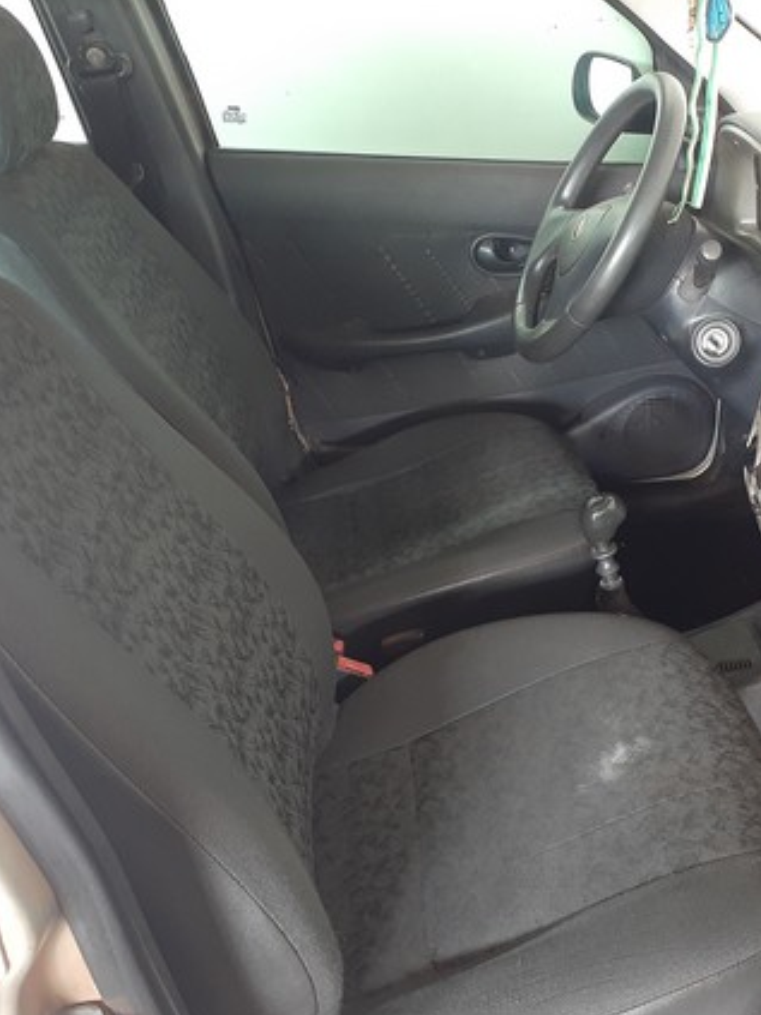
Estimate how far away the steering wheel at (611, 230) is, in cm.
150.3
